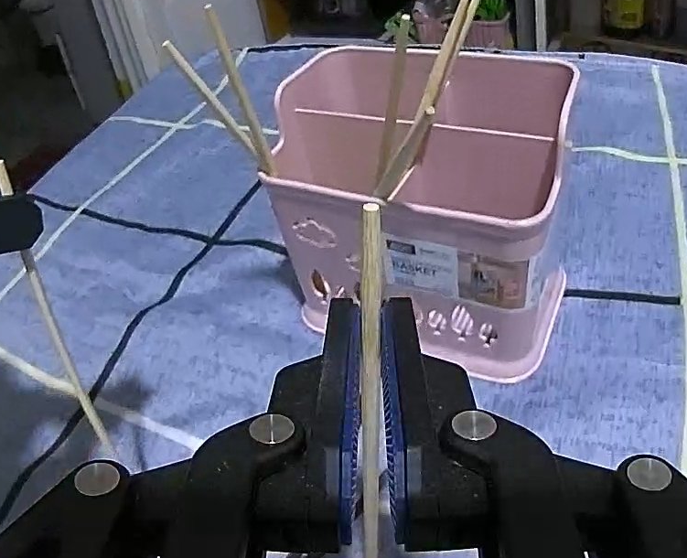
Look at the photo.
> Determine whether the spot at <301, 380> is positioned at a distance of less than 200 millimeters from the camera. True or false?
True.
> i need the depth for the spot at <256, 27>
139.2 centimeters.
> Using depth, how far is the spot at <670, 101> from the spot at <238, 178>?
40.4 centimeters.
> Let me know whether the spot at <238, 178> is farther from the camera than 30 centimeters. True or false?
True.
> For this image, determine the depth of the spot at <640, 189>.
37.1 centimeters.
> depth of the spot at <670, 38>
118.2 centimeters.
